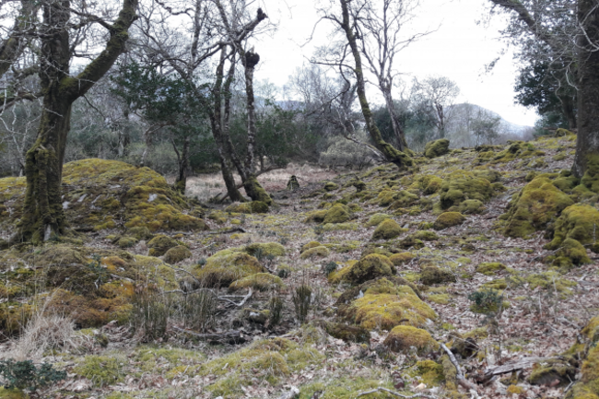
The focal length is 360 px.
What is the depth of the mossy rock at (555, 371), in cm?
257.0
